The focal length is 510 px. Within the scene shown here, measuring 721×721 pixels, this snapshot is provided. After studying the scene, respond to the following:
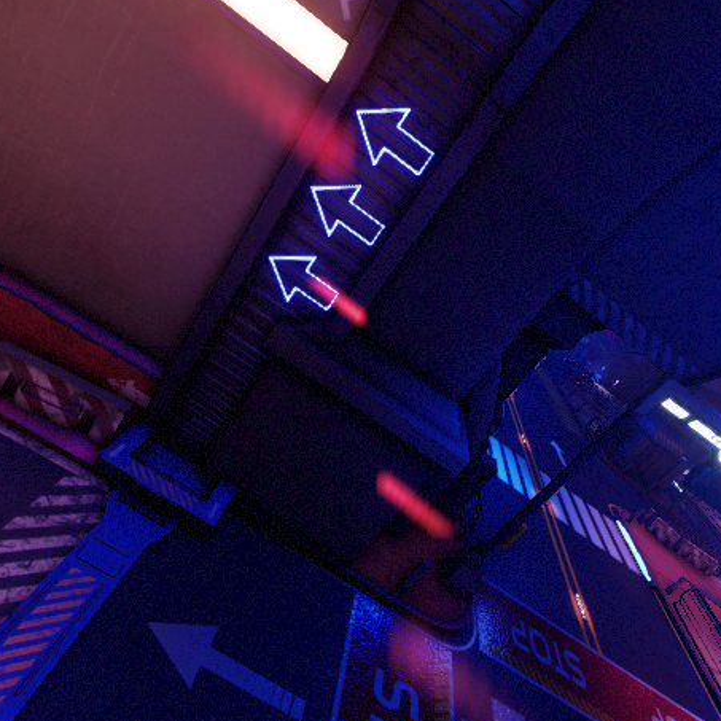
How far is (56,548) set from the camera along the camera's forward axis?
804 cm

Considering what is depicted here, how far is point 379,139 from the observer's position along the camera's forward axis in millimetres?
8574

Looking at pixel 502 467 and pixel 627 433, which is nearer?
pixel 502 467

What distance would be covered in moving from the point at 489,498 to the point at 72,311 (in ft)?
48.6

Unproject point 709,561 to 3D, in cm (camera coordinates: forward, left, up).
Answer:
(2648, -1881, -1085)

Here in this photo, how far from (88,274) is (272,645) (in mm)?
8036

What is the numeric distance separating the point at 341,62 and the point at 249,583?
9133mm

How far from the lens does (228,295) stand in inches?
377

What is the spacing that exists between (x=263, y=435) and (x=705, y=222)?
29.8ft

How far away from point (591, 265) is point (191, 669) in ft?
35.2

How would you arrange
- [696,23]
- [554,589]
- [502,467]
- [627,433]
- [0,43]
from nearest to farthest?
[696,23] < [0,43] < [554,589] < [502,467] < [627,433]

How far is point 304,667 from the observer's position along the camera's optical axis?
881 centimetres

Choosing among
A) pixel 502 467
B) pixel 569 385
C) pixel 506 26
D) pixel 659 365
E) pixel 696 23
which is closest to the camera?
pixel 696 23

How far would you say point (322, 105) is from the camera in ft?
27.3

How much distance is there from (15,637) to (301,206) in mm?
7691

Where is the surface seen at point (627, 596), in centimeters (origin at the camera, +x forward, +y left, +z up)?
(1914, -1044, -921)

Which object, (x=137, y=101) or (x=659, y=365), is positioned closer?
(x=137, y=101)

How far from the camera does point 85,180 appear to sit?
9.87m

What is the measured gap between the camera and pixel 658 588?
2111 centimetres

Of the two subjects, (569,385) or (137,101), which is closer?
(137,101)

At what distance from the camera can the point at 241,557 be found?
9954 mm

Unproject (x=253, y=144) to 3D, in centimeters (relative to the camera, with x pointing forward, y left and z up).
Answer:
(936, 189, 383)

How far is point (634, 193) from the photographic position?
8.02 meters
